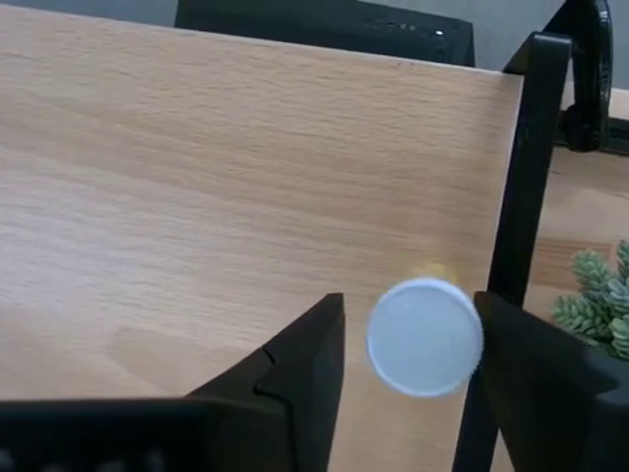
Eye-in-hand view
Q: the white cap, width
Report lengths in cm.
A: 2.4
